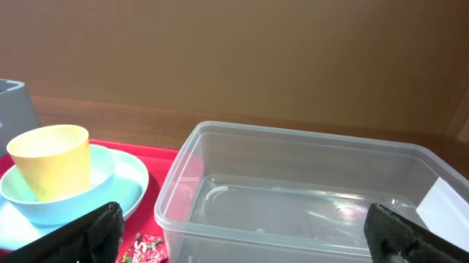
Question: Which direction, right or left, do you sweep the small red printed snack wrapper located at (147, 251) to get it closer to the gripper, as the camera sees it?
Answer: right

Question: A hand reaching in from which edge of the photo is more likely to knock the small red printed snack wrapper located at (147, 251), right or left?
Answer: left

